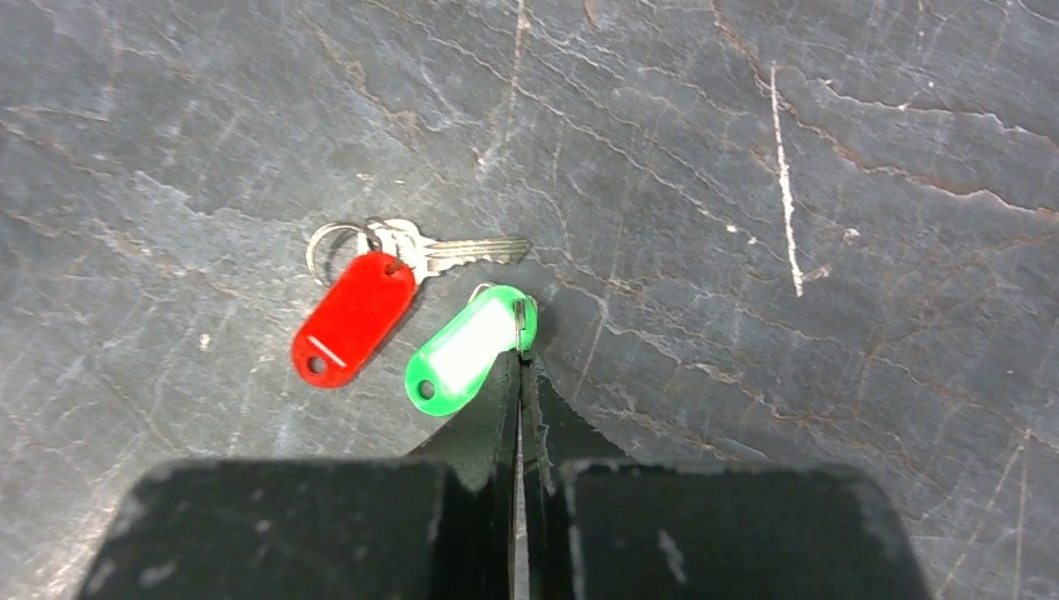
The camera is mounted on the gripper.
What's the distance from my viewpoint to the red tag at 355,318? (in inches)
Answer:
I'd estimate 6.5 in.
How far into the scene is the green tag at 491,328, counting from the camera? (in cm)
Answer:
It's 15.9 cm away.
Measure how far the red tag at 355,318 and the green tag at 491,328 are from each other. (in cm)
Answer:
Best guess: 4.2 cm.
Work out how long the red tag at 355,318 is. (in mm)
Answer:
Probably 48 mm.
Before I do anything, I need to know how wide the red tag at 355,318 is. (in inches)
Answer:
0.9 in or so.
